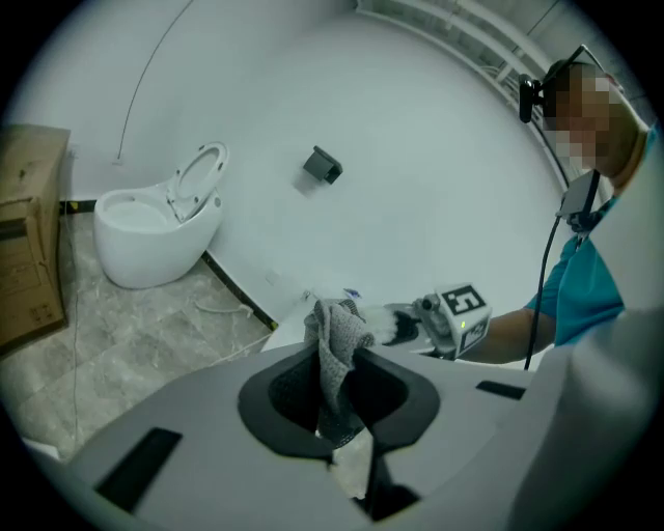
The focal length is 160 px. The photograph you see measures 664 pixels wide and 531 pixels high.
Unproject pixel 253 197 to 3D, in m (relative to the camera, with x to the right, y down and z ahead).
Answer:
(-0.487, -0.439, 0.891)

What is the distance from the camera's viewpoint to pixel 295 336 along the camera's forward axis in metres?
0.630

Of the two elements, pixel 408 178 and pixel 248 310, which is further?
pixel 248 310

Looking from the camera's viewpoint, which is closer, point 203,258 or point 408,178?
point 408,178

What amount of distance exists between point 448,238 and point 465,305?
82.2 cm

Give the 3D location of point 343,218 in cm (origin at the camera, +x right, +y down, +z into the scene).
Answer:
(7.4, -26.9, 85.1)

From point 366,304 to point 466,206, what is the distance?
85.9 centimetres

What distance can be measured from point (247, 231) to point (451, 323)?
3.573 feet

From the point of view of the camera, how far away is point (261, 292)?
102.1cm

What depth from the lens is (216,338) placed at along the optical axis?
72.3cm

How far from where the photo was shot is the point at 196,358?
0.564 m

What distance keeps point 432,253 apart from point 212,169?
4.082 feet

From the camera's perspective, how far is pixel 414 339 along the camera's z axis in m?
0.195

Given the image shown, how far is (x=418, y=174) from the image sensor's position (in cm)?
74.0

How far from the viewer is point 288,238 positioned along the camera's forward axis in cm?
91.7

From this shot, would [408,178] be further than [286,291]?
No

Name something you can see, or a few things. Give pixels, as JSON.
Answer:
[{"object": "cloth", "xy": [337, 347]}]

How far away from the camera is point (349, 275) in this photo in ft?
2.995
